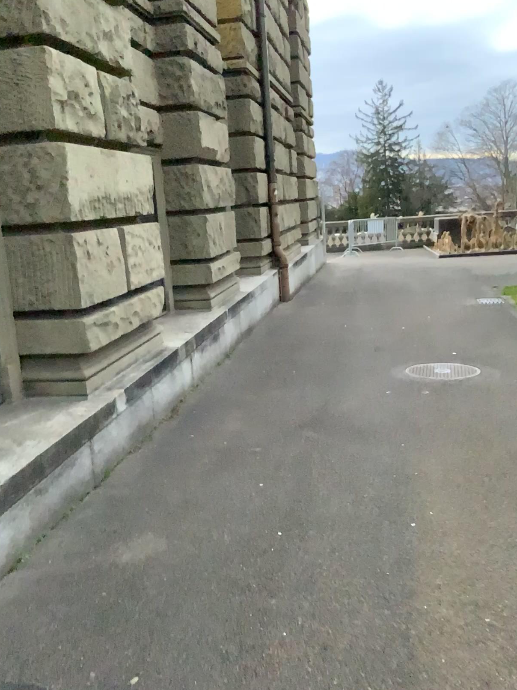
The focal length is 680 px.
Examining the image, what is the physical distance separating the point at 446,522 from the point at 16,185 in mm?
2996

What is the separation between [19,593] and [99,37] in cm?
348

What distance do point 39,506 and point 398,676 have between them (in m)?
1.83

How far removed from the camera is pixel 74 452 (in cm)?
367

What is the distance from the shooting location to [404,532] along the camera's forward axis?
10.6 feet

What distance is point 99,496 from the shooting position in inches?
145

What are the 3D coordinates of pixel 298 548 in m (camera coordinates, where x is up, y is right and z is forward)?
(-0.92, 0.18, 3.11)

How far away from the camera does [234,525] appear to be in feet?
10.9

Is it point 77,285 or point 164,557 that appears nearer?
point 164,557

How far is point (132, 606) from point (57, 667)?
404 millimetres

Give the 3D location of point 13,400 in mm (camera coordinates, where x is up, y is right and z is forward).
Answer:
(-335, -1481, 4090)

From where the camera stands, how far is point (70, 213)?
4.12 metres

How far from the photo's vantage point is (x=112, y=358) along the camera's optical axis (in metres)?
4.78

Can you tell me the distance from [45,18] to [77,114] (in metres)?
0.56

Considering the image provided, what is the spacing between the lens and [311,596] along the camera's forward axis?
271 cm

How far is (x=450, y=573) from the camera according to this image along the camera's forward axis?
284cm

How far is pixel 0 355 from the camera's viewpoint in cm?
403

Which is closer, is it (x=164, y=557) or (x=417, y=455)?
(x=164, y=557)

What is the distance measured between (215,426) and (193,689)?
8.95ft

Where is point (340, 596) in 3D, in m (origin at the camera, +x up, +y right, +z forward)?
(-0.99, 0.32, 2.71)
